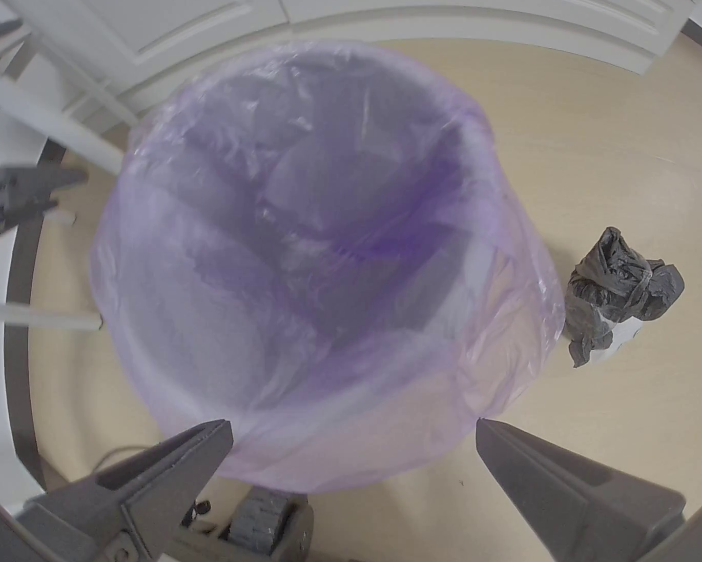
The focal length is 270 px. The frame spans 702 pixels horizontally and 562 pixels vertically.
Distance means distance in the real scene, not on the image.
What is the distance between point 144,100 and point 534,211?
2.885ft

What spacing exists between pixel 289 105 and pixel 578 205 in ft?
1.32

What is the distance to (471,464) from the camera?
278mm

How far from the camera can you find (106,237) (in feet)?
0.43

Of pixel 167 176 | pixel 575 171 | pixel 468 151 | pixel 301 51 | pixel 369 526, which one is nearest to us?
pixel 468 151

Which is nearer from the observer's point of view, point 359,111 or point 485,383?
point 359,111

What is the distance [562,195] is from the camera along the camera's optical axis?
0.32m

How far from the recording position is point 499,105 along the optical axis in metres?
0.36

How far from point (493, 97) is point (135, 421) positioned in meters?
0.87

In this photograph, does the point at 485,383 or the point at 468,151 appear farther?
the point at 485,383

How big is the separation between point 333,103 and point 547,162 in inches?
14.11

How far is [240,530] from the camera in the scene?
0.634ft

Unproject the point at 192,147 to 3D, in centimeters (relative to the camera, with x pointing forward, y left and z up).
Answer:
(16.8, 11.7, 10.0)

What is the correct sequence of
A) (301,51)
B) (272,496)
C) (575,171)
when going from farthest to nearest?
(575,171) → (272,496) → (301,51)

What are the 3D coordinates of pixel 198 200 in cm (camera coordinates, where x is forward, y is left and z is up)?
(18.5, 11.8, 6.4)

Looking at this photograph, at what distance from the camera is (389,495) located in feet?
0.94

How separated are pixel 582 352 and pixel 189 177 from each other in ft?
1.35

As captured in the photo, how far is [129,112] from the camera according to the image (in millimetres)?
467

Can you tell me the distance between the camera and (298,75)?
0.15 metres

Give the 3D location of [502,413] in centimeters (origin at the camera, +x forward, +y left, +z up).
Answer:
(28.4, -19.2, -16.5)

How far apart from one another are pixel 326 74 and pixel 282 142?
0.07 metres

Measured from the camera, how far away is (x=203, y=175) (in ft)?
0.60

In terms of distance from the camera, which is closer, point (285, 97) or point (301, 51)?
point (301, 51)
